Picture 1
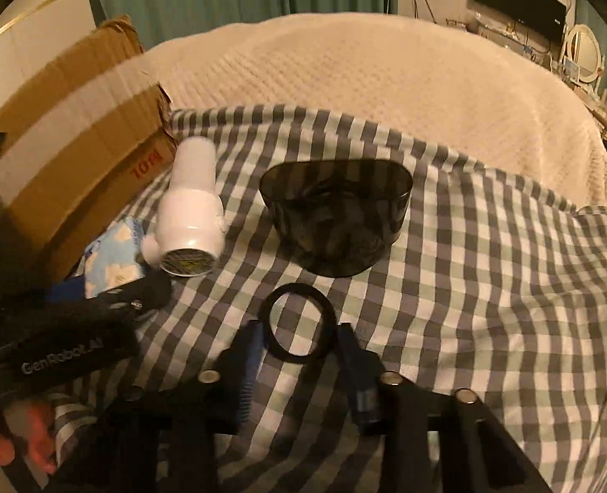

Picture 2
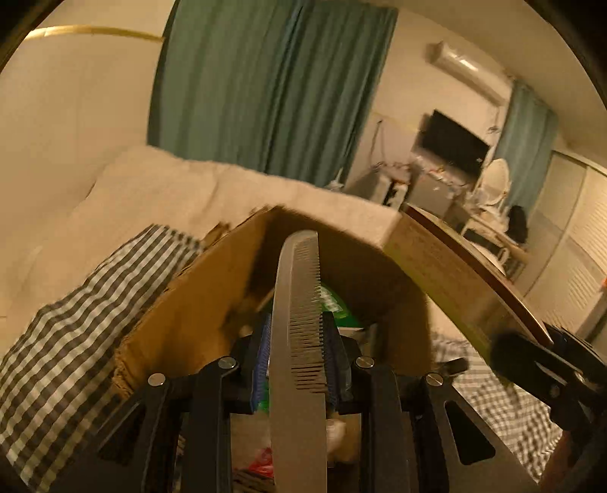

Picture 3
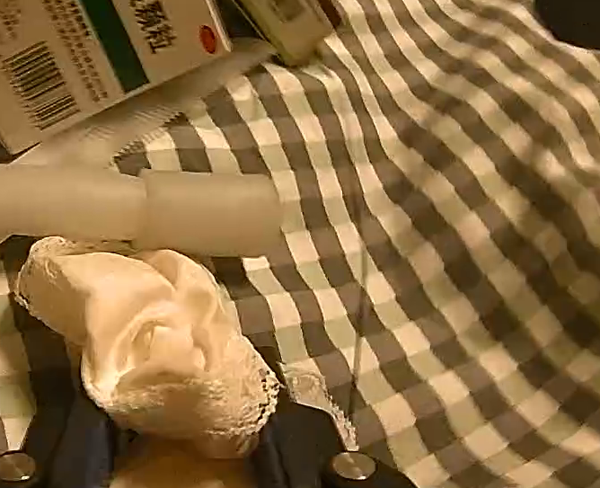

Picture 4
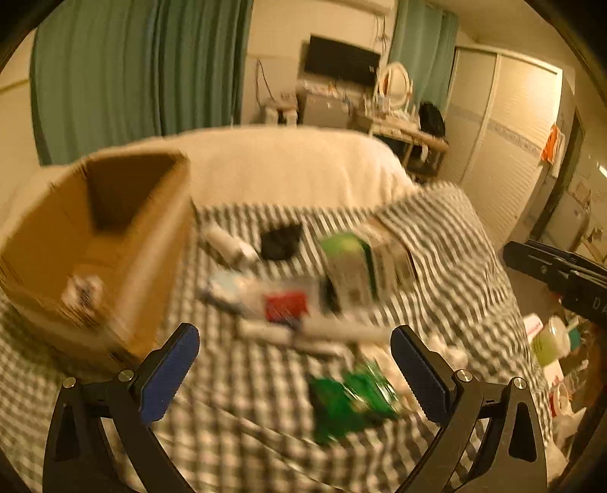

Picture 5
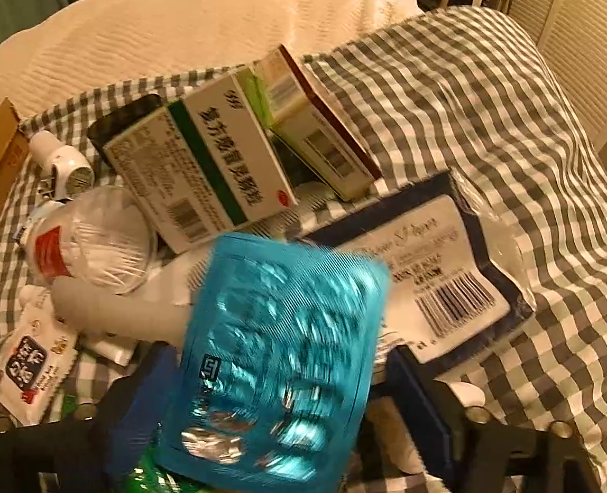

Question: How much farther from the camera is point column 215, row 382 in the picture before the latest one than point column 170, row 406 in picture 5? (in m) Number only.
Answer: 0.093

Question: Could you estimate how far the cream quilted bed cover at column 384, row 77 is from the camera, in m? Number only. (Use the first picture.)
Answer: 0.202

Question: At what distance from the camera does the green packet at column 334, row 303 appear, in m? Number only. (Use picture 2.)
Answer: 0.267

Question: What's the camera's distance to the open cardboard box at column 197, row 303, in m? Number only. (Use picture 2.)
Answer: 0.197

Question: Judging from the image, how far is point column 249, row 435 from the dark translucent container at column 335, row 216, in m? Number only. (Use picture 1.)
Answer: 0.111

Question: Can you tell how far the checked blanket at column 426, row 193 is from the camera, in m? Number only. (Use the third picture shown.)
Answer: 0.189

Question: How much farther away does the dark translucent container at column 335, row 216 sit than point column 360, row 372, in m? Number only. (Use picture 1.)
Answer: 0.037

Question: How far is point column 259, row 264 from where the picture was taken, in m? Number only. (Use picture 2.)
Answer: 0.325

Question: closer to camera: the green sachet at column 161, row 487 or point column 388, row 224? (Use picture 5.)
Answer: green sachet at column 161, row 487

